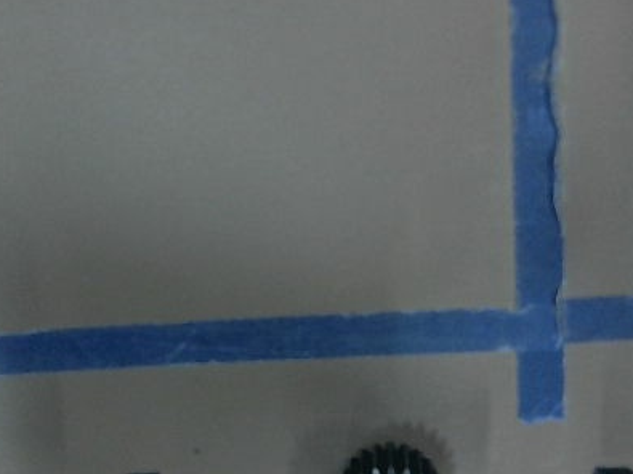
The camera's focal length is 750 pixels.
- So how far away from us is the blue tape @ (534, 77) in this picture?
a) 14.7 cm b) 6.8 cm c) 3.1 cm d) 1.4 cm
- a)
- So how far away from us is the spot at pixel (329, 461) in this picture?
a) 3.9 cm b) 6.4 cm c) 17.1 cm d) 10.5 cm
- c)
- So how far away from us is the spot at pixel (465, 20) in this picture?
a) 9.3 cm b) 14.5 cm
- b)
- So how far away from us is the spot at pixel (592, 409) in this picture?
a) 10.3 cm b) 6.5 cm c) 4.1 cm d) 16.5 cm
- d)
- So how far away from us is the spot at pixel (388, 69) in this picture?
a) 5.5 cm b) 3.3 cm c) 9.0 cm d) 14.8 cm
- d)
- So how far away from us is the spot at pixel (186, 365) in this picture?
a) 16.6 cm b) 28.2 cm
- a)
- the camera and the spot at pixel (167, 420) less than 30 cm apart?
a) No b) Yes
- b)
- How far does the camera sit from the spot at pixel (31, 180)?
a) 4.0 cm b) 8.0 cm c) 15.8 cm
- c)
